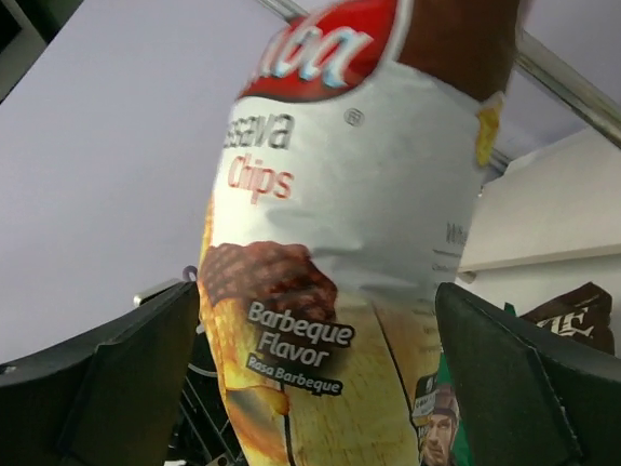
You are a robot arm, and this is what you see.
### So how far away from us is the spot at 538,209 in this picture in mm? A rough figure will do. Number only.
600

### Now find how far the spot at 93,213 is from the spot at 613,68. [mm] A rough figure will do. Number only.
912

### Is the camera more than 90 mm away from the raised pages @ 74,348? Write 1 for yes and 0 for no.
No raised pages in this image

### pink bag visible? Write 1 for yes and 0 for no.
0

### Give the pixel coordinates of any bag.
337,300

